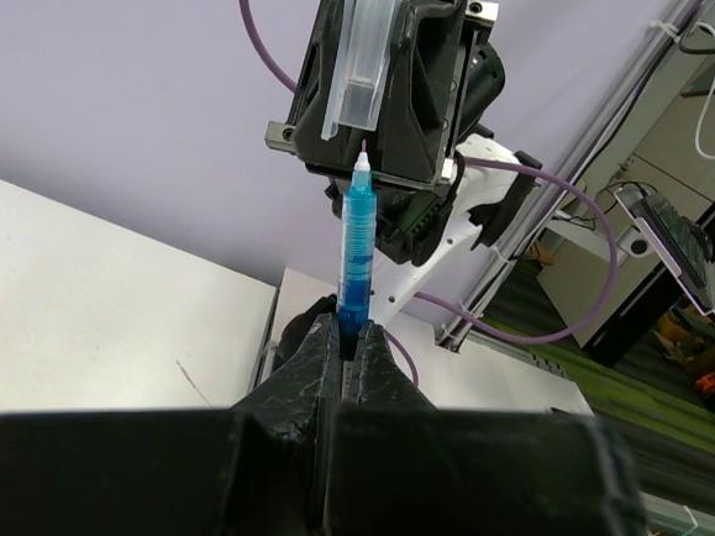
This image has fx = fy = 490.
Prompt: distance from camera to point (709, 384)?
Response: 367.1 centimeters.

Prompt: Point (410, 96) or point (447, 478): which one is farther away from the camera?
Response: Point (410, 96).

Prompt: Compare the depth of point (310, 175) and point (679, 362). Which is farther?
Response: Point (679, 362).

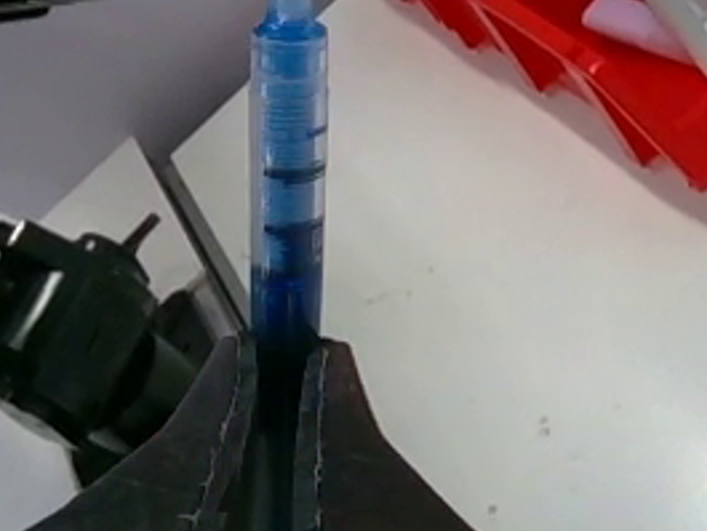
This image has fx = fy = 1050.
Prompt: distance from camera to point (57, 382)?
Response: 45.1 centimeters.

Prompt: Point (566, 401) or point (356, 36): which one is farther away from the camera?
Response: Point (356, 36).

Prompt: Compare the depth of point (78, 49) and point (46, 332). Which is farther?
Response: Point (78, 49).

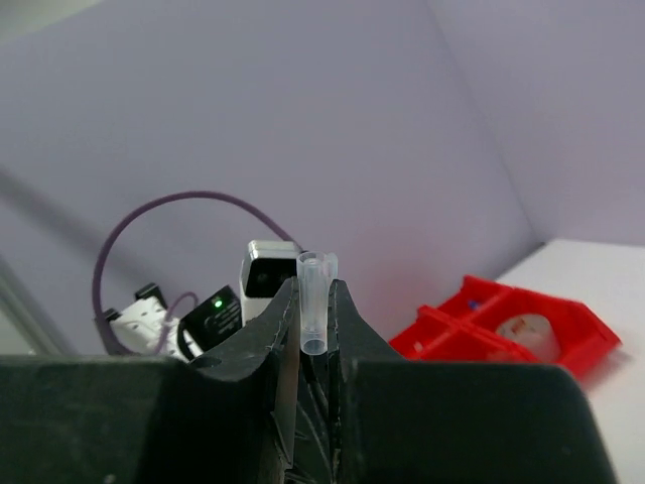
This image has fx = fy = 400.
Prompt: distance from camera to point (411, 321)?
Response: 91.2 centimeters.

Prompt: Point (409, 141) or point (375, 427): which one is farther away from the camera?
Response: Point (409, 141).

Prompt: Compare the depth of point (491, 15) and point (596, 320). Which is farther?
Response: Point (491, 15).

